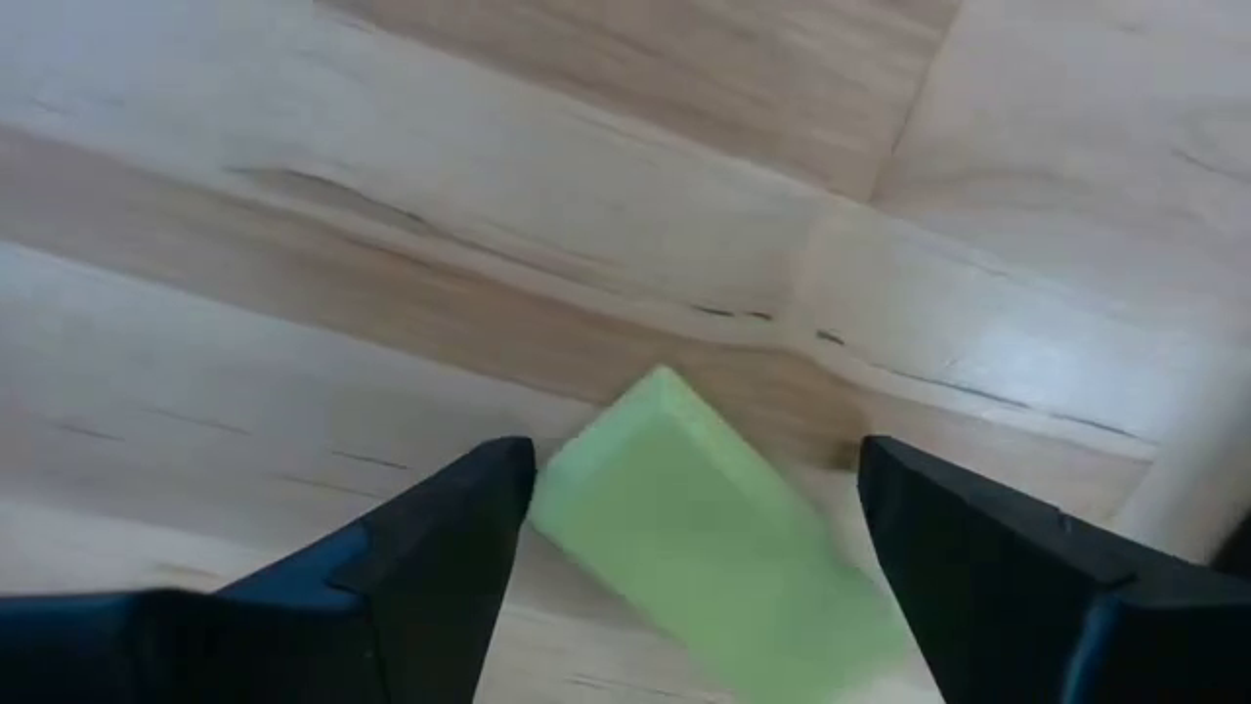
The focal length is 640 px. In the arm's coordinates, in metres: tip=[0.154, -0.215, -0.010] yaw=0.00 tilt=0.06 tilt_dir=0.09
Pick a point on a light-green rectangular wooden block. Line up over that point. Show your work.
Light-green rectangular wooden block: at (722, 532)
Going straight down, the gripper lands at: (699, 463)
Offset right in the image ≈ 0.004 m
Offset up in the image ≈ -0.012 m
Image right, in the arm's axes = (cos(yaw), sin(yaw)) = (cos(0.00), sin(0.00)) = (1.000, 0.000)
Image up, in the arm's axes = (-sin(yaw), cos(yaw)) = (0.000, 1.000)
Move = offset right × image right + offset up × image up = 0.004 × (1.000, 0.000) + (-0.012) × (0.000, 1.000) = (0.004, -0.012) m
New position = tip + move = (0.154, -0.215) + (0.004, -0.012) = (0.158, -0.227) m
Distance to move = √(0.004² + (-0.012)²) = 0.013 m
Lined up already (within 0.02 m)? 0.013 < 0.02, so yes
